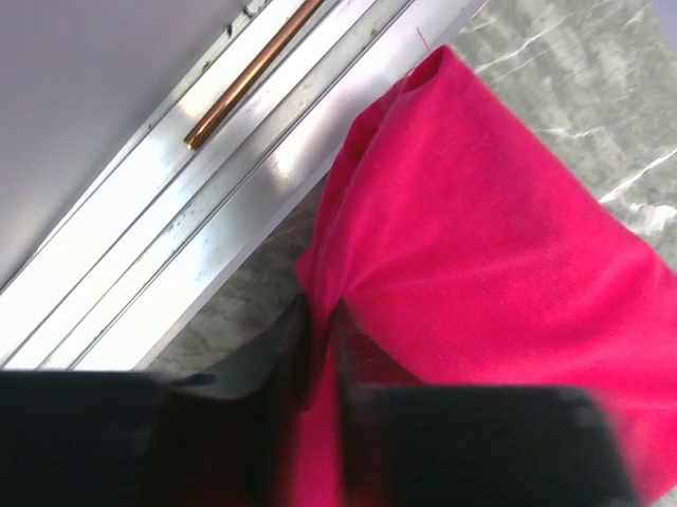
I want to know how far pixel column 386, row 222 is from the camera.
14.2 cm
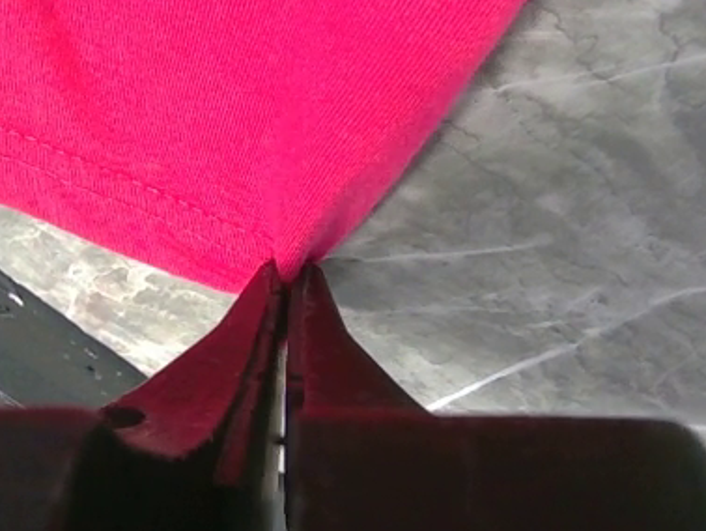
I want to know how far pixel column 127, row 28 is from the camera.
11.2 cm
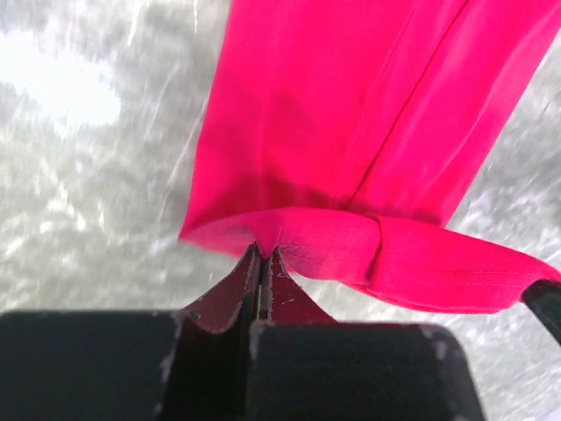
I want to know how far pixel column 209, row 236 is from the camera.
22.0 cm
